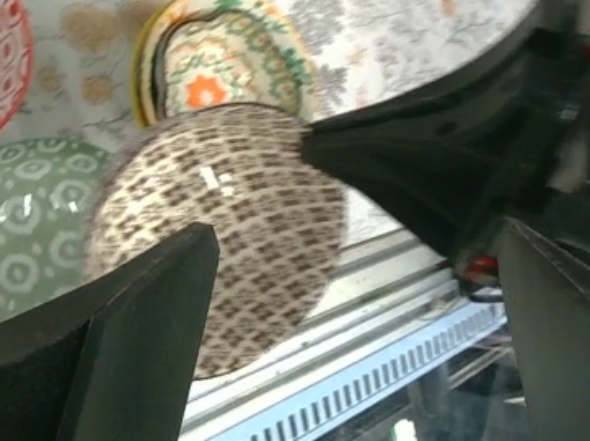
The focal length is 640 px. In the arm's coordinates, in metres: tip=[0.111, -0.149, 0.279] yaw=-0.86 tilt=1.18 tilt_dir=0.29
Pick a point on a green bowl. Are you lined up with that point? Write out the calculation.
Green bowl: at (2, 238)
Going straight down, the gripper lands at: (19, 241)
Error right in the picture ≈ -0.008 m
Error up in the picture ≈ 0.002 m
Picture right, in the arm's axes = (cos(yaw), sin(yaw)) = (cos(-0.86), sin(-0.86)) = (0.652, -0.758)
Picture up, in the arm's axes = (-sin(yaw), cos(yaw)) = (0.758, 0.652)
Move = error right · picture right + error up · picture up = -0.008 · (0.652, -0.758) + 0.002 · (0.758, 0.652) = (-0.004, 0.007) m
New position = tip + move = (0.111, -0.149) + (-0.004, 0.007) = (0.107, -0.142) m
Length of the move = √((-0.004)² + 0.007²) = 0.008 m
Lined up (within 0.02 m)? 0.008 < 0.02, so yes
